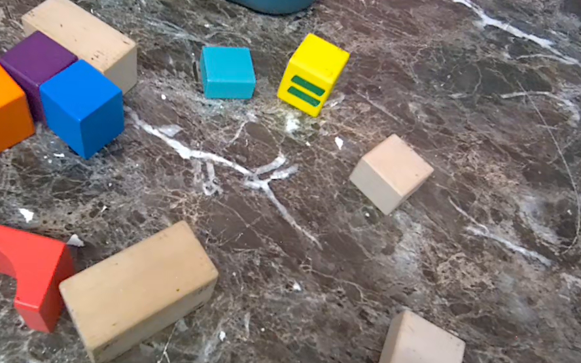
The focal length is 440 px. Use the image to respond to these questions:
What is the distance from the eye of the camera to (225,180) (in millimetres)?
243

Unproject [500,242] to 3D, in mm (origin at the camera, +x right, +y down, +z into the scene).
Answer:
(114, 33, 276)

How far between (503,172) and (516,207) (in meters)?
0.024

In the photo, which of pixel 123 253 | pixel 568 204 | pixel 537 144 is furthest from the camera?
pixel 537 144

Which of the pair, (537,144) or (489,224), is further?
(537,144)

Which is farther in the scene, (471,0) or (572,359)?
(471,0)

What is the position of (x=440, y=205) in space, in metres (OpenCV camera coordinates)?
(0.082, 0.014, 0.278)

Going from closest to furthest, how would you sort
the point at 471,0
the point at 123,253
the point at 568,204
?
1. the point at 123,253
2. the point at 568,204
3. the point at 471,0

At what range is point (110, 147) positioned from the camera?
0.232m

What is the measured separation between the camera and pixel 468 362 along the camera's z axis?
229mm

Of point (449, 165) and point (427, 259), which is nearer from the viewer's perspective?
point (427, 259)

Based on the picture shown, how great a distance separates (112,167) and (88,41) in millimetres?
67

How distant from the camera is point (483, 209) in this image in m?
0.286

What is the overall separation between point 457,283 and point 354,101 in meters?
0.122

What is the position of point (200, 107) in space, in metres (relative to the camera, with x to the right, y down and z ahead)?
(-0.057, -0.041, 0.266)

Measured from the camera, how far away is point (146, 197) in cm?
22.3

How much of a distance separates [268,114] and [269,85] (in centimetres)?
2.3

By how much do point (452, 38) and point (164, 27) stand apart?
21.8cm

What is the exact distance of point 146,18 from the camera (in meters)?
0.294

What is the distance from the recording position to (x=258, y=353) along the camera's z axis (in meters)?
0.198

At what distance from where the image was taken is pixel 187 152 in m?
0.246

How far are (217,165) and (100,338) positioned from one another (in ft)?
0.386

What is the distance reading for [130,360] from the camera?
178 millimetres
